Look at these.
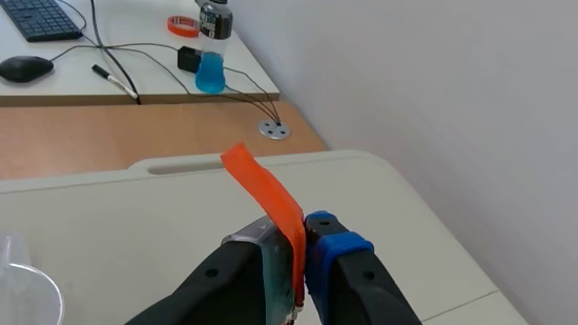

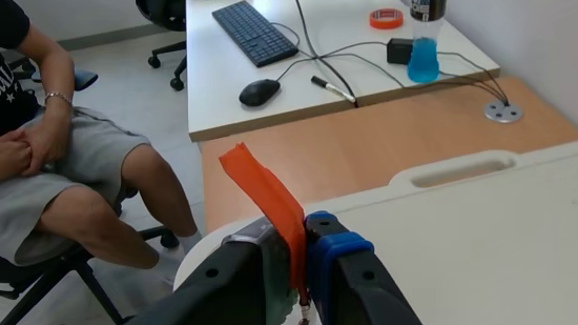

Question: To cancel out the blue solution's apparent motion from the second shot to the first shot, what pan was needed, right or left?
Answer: Left

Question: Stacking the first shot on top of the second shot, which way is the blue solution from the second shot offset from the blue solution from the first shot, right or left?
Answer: Right

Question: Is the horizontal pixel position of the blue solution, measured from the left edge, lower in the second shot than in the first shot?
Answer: No

